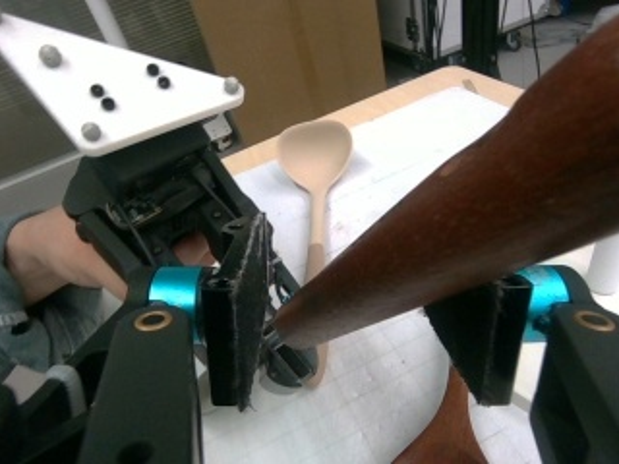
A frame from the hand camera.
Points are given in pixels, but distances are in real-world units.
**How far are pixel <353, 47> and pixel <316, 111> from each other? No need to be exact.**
roughly 32 cm

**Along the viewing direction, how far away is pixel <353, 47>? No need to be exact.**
roughly 184 cm

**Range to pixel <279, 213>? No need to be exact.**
roughly 45 cm

